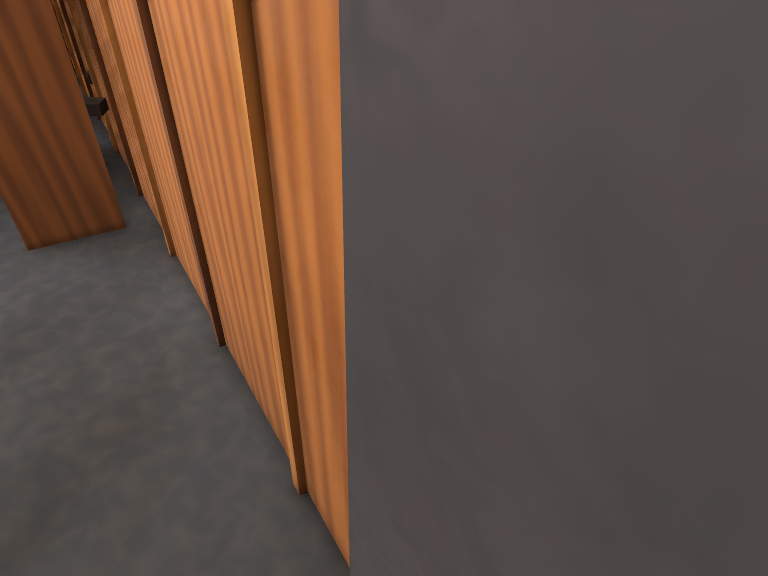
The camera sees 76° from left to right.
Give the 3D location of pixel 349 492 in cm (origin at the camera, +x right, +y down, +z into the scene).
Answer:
(-2.4, 14.3, 34.2)

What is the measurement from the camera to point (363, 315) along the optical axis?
0.22m

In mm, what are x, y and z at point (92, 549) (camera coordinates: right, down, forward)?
(-455, 408, 761)

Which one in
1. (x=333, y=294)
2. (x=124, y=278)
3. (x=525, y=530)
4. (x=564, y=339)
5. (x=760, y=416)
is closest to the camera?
(x=760, y=416)

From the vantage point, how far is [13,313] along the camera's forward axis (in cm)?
117.9

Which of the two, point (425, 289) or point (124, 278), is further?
point (124, 278)

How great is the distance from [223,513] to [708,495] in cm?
85.4

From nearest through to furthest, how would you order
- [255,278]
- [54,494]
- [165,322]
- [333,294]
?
[333,294] → [255,278] → [54,494] → [165,322]

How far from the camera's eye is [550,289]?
0.12 m

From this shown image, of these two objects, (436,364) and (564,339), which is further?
(436,364)

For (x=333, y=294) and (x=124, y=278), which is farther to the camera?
(x=124, y=278)

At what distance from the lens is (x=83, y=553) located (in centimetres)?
75.6

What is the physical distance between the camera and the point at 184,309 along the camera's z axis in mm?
1212

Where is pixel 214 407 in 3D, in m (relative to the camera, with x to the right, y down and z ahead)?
(-0.341, 0.241, 0.981)

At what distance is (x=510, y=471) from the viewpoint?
0.16 meters

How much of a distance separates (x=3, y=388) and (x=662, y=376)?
1.24 meters

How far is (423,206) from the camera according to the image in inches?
6.10

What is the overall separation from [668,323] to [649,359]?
0.033 feet

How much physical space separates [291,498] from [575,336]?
2.709 feet

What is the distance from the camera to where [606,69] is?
0.09 meters

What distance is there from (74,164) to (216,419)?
34.39 inches

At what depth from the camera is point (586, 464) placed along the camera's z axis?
5.08 inches
